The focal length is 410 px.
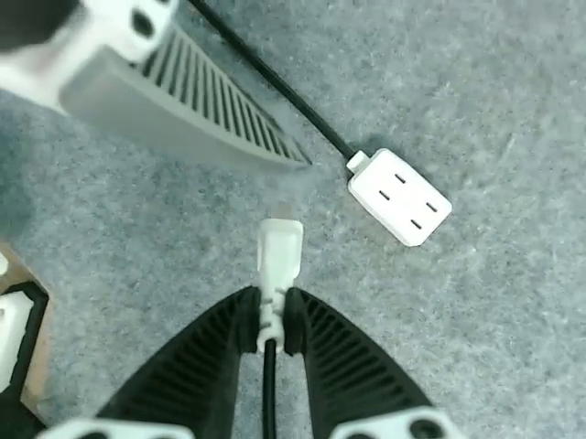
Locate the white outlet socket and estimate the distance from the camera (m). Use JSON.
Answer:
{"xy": [399, 198], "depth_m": 0.209}

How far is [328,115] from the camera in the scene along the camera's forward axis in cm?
22.3

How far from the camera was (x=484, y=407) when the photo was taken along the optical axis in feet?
0.752

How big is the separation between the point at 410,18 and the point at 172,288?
195 mm

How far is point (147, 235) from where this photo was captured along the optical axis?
21.9 cm

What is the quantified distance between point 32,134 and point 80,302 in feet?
0.298

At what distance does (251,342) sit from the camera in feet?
0.379

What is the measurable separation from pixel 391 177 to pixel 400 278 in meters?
0.056

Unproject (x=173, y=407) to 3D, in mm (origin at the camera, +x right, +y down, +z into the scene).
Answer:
(-26, 37, 82)

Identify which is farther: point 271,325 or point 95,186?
point 95,186

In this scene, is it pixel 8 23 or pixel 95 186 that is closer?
pixel 8 23

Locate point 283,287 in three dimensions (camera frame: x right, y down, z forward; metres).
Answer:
(-0.007, 0.021, 0.128)

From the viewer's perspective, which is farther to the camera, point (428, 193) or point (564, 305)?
point (564, 305)

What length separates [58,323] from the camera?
21.7 cm

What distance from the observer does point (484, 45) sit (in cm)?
22.9

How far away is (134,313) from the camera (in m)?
0.220

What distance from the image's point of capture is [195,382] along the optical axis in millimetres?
88

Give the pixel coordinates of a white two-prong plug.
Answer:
[279,250]

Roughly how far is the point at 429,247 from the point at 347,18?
13.2 centimetres
